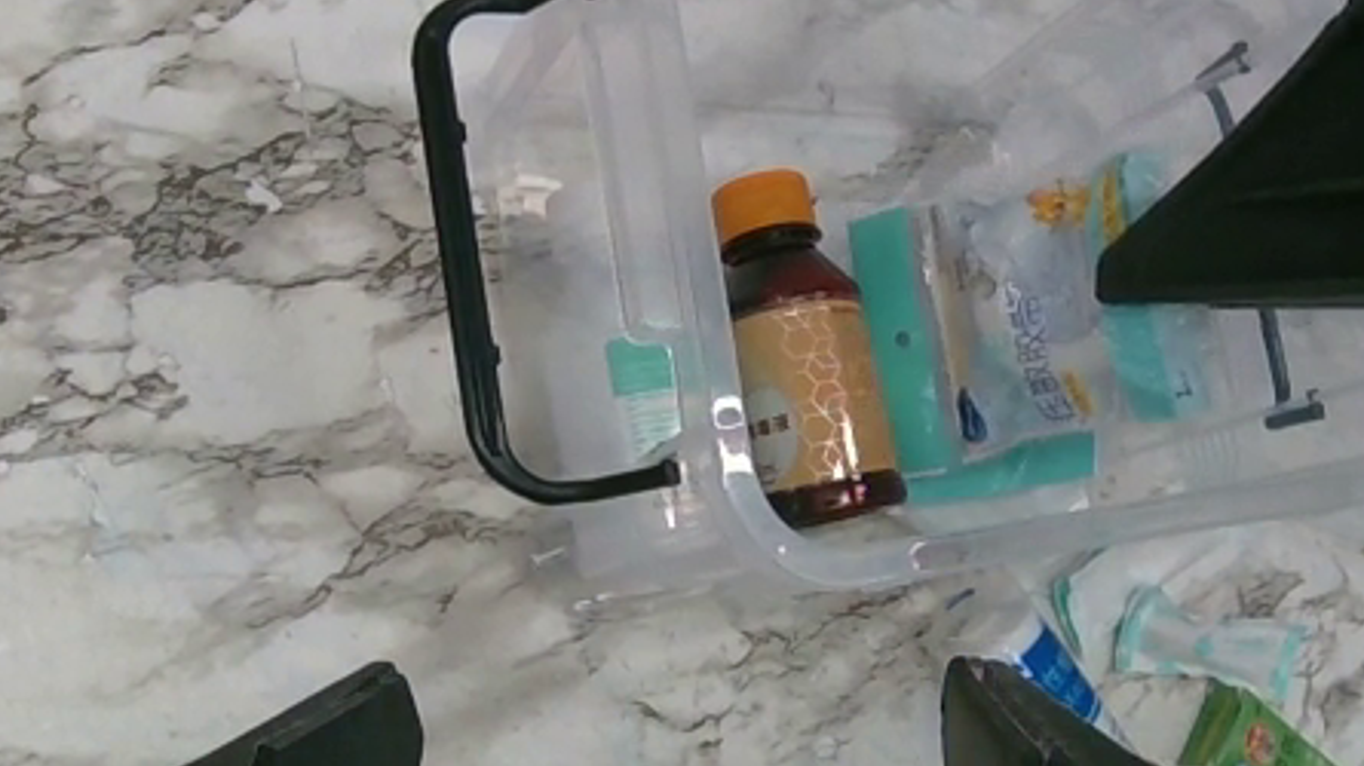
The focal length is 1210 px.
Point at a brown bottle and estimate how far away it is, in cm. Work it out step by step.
Pixel: (822, 442)
Edge pixels: (758, 173), (840, 518)
Apparent size = sqrt((840 - 758)^2 + (518 - 173)^2) = 355 px
Actual size: about 9.9 cm
Distance from the camera = focal length * actual size / apparent size = 1210 * 9.9 / 355 = 33.7 cm
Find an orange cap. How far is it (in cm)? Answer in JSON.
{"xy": [773, 197], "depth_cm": 33.3}
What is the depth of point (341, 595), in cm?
29.9
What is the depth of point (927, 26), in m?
0.419
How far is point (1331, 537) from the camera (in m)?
0.482
